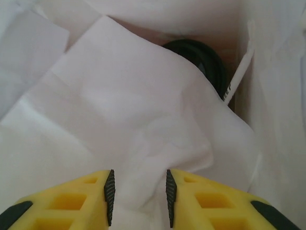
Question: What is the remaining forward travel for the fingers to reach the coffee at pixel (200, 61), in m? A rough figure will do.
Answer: 0.12 m

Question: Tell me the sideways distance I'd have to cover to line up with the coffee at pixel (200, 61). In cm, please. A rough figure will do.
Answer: Right: 6 cm

